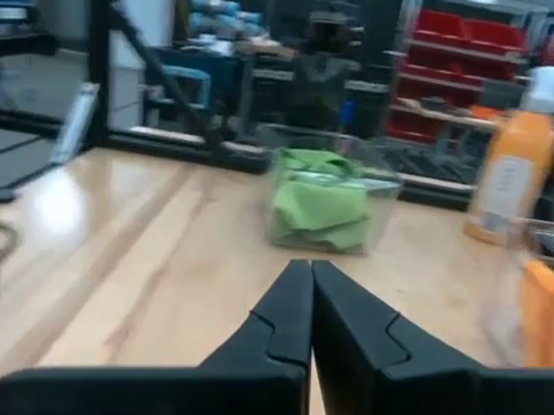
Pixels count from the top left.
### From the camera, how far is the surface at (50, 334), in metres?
It's about 0.318 metres away.

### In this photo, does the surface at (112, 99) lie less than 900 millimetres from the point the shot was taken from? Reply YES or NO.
YES

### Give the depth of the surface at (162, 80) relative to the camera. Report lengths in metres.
About 0.702 metres.

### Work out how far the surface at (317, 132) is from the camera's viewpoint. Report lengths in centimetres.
Somewhere near 69.7 centimetres.

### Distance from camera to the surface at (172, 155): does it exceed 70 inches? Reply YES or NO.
NO

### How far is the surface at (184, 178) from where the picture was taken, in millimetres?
I'd estimate 667 millimetres.

